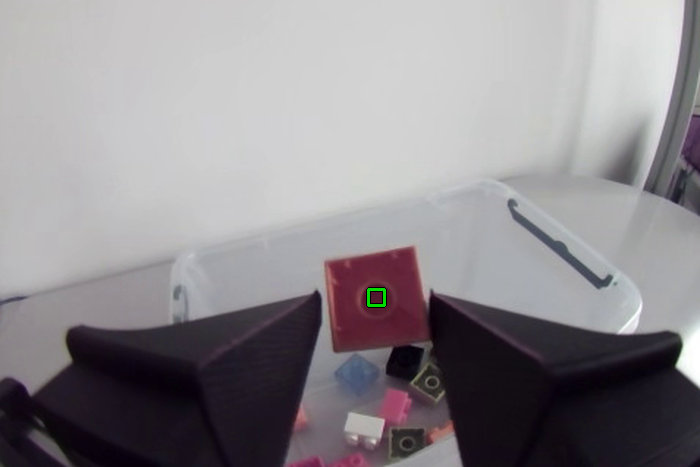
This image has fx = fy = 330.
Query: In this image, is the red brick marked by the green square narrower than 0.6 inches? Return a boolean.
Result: false
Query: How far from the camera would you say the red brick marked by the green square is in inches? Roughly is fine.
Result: 4 inches
